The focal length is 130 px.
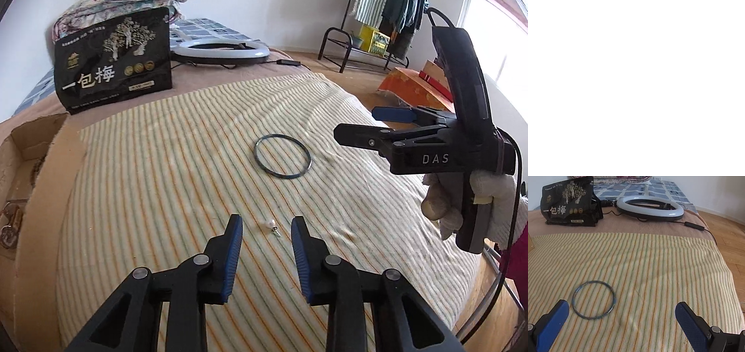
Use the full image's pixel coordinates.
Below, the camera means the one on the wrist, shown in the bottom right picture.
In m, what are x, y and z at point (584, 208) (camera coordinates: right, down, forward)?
(-0.144, -0.158, 0.320)

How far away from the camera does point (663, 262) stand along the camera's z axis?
25.0 centimetres

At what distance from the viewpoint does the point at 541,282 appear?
0.199m

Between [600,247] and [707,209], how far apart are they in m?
1.668

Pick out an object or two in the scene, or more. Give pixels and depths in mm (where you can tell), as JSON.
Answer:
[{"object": "black snack bag", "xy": [570, 202], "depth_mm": 326}, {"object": "ring light", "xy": [650, 208]}]

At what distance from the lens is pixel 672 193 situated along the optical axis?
0.765m

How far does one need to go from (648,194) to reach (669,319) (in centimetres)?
70.3

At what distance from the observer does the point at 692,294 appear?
0.201 meters

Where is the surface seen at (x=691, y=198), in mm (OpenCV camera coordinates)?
(713, -810, 1352)

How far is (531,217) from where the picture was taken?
45.1cm

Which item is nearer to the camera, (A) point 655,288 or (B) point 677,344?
(B) point 677,344

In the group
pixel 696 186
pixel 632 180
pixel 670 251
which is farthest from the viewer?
pixel 696 186

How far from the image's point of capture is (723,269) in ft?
0.800

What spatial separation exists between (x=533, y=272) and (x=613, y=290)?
187 millimetres

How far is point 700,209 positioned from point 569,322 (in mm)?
1773

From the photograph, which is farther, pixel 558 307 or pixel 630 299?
pixel 630 299

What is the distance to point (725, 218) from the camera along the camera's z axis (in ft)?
4.617

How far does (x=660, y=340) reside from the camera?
0.150 m
